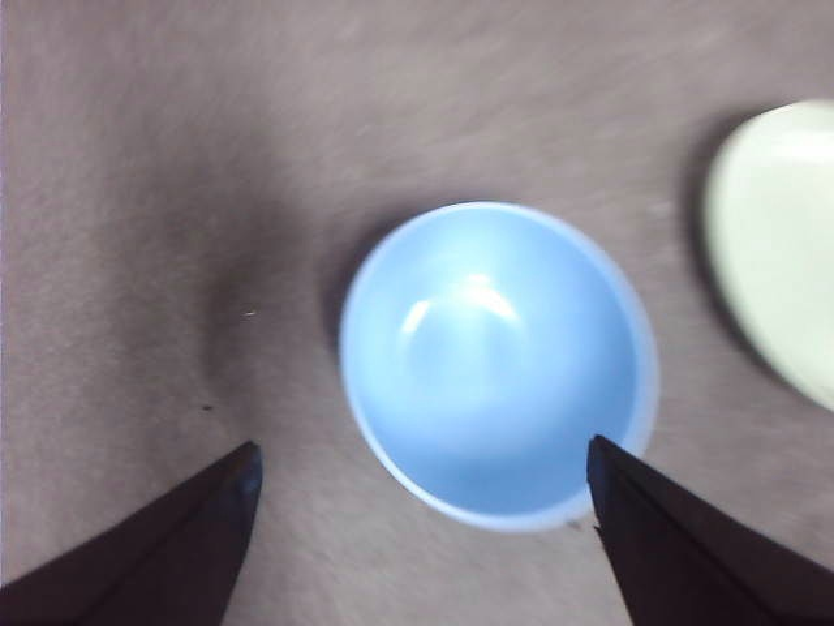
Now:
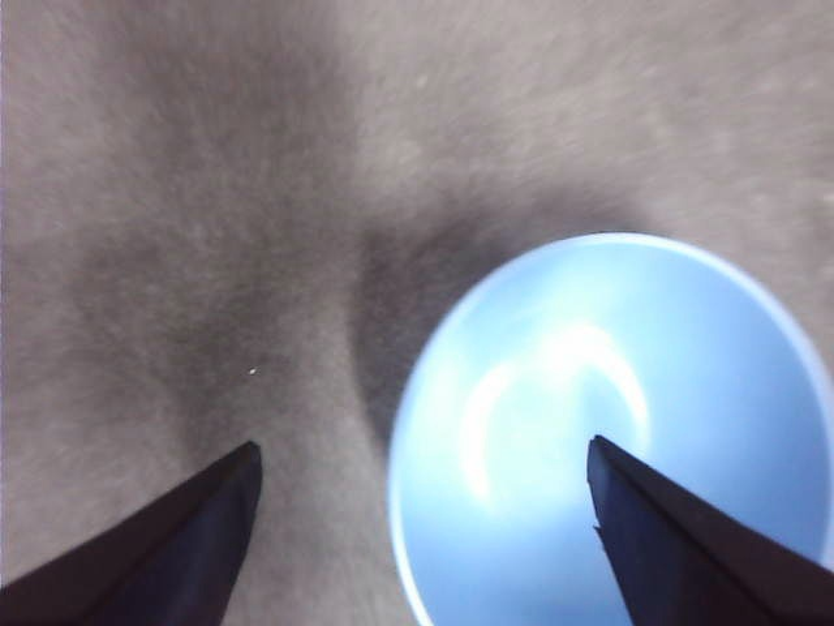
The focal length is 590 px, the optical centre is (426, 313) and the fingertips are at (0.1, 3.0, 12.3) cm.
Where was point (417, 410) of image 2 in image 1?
[358, 328]
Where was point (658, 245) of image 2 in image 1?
[515, 214]
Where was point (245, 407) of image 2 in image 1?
[245, 337]
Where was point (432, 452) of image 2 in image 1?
[377, 359]
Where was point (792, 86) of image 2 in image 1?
[626, 134]
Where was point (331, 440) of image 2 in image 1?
[307, 362]
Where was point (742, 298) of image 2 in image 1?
[578, 256]
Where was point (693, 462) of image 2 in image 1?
[550, 365]
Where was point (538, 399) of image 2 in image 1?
[449, 326]
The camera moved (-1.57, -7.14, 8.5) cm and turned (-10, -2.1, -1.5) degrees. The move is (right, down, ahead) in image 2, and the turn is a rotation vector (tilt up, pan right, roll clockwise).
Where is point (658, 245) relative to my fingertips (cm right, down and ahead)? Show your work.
Match in image 1: (515, 214)
Lens distortion: small
With the camera's turn undone = (515, 214) rotated by (10, 2.1, 1.5) degrees = (546, 106)
Parallax in y = 106 − 245 = -139 px
Pixels from centre = 106 − 313 = -207 px
Depth = (focal length × move down − pixels from centre × move ahead) / parallax = (590 × (-7.14) − (-207) × 8.5) / (-139) = (-4212.6 − (-1759.5)) / (-139) = -2453.1 / (-139) = 17.6 cm
Right of the camera = (x − centre x) × depth / focal length = (658 − 426) × 17.6 / 590 = 6.9 cm
Down from the camera = (y − centre y) × depth / focal length = (245 − 313) × 17.6 / 590 = -2.0 cm
From the fingertips = (right, down, depth) − fingertips = (6.9, -2.0, 17.6) − (0.1, 3.0, 12.3) = (6.8, -5.0, 5.3) cm
Between the fingers? no
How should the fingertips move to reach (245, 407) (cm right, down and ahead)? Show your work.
Match in image 1: (245, 337)
Lens distortion: small
With the camera's turn undone = (245, 337) rotated by (10, 2.1, 1.5) degrees = (268, 229)
Parallax in y = 229 − 407 = -178 px
Pixels from centre = 229 − 313 = -84 px
Depth = (focal length × move down − pixels from centre × move ahead) / parallax = (590 × (-7.14) − (-84) × 8.5) / (-178) = (-4212.6 − (-714)) / (-178) = -3498.6 / (-178) = 19.7 cm
Right of the camera = (x − centre x) × depth / focal length = (245 − 426) × 19.7 / 590 = -6.0 cm
Down from the camera = (y − centre y) × depth / focal length = (407 − 313) × 19.7 / 590 = 3.1 cm
From the fingertips = (right, down, depth) − fingertips = (-6.0, 3.1, 19.7) − (0.1, 3.0, 12.3) = (-6.1, 0.1, 7.4) cm
Between the fingers? no
